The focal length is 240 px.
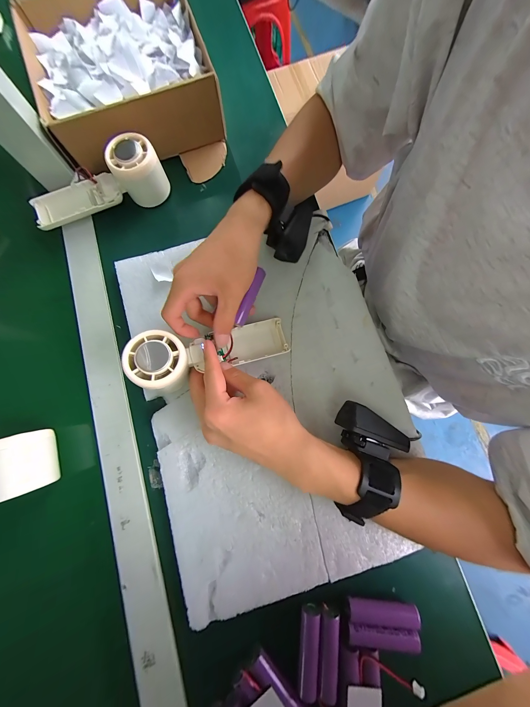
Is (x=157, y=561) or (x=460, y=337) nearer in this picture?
(x=460, y=337)

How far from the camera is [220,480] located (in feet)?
0.840

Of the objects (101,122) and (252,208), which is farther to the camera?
(101,122)

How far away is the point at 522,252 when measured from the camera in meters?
0.147

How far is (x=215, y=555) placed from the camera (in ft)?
0.788

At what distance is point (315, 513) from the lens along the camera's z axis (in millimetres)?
249

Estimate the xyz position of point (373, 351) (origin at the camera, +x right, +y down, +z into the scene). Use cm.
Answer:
(12.8, -0.2, 28.3)

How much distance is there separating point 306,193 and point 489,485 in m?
0.370

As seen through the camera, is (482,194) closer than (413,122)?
Yes

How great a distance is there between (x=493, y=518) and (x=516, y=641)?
1.215 m

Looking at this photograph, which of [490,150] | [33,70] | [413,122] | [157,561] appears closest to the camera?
[490,150]

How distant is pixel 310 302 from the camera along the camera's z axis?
11.62 inches

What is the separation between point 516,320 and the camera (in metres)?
0.164

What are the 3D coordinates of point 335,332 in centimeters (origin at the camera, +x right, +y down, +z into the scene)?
(8.5, -2.5, 28.7)

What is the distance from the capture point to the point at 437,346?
249 millimetres

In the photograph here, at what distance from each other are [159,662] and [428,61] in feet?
1.835

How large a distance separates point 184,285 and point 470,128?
0.761 feet

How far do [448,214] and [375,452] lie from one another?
0.210m

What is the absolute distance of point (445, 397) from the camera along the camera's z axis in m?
0.303

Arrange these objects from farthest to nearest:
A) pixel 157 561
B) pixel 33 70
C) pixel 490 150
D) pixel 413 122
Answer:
pixel 33 70 → pixel 157 561 → pixel 413 122 → pixel 490 150

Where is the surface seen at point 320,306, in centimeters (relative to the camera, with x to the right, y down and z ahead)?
(6.7, -5.8, 29.3)

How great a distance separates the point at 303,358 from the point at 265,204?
163 millimetres

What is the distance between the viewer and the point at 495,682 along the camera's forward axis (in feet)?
0.757
